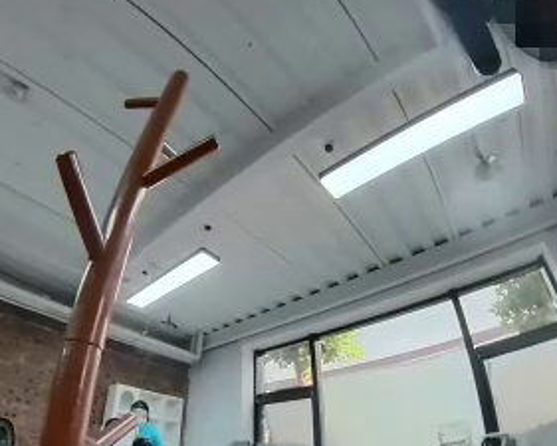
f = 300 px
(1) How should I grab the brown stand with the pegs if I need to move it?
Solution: Grip the main upright pole rather than a peg, and move it slowly so it doesn't tip.
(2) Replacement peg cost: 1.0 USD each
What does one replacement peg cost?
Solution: One replacement peg costs 1.0 USD.
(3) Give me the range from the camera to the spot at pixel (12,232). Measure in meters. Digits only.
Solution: 2.27
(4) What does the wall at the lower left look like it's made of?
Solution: It looks like brick.
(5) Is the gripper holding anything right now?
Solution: No, nothing appears to be held; only a dark part shows at the top right corner.
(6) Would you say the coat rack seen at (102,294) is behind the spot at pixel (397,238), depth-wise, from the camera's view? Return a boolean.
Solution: false
